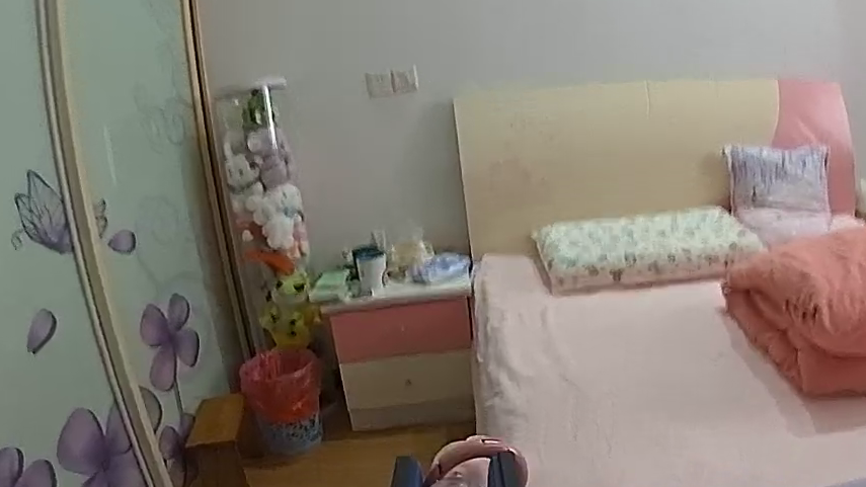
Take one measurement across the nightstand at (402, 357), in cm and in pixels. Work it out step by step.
Physical span ≈ 46.6 cm
Endpoints: (395, 281), (409, 424)
Apparent span = √((409 - 395)² + (424 - 281)²) = 144 px
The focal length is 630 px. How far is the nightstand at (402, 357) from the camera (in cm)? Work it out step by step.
Distance from the camera = focal length × physical span / apparent span = 630 × 46.6 / 144 = 203.9 cm
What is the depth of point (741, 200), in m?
1.956
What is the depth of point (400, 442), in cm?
193.5
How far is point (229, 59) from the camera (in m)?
2.008
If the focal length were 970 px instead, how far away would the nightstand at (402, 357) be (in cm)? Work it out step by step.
Distance from the camera = focal length × physical span / apparent span = 970 × 46.6 / 144 = 313.9 cm
